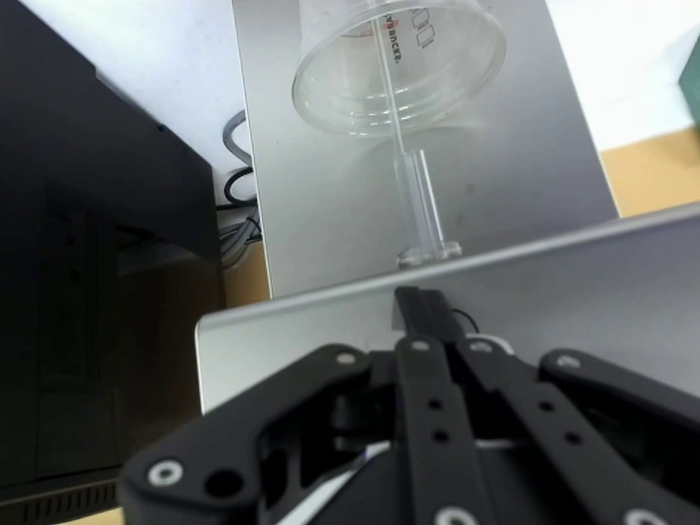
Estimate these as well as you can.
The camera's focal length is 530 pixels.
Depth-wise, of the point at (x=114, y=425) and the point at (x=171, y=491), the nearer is the point at (x=171, y=491).
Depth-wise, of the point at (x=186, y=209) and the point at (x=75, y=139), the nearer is the point at (x=75, y=139).
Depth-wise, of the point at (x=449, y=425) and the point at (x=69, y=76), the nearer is the point at (x=449, y=425).
